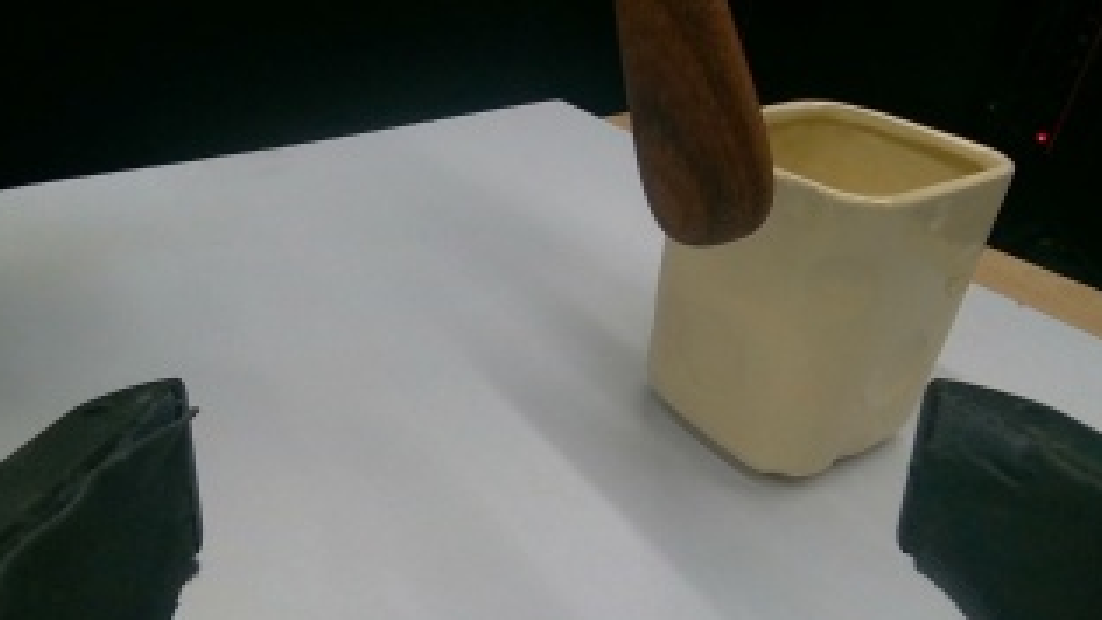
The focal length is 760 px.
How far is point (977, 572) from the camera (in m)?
0.08
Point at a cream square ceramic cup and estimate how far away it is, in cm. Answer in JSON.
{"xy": [809, 310], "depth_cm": 22.8}
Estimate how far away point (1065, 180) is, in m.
1.71
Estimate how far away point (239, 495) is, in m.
0.26
